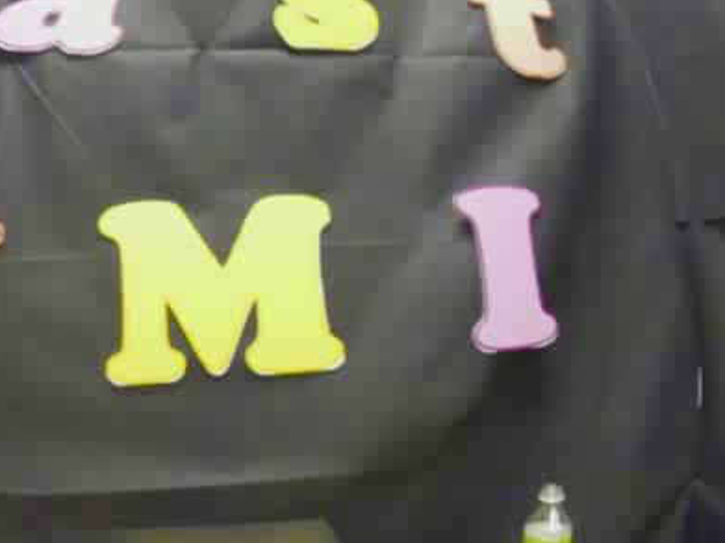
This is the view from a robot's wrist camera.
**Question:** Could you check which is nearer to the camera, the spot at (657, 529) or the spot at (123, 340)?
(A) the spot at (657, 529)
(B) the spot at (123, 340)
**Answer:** (B) the spot at (123, 340)

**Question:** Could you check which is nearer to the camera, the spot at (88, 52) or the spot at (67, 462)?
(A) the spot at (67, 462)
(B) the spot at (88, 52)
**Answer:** (A) the spot at (67, 462)

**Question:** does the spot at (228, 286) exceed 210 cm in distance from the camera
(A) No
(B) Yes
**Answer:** (A) No

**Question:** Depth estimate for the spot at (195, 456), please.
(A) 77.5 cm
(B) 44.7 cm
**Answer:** (A) 77.5 cm

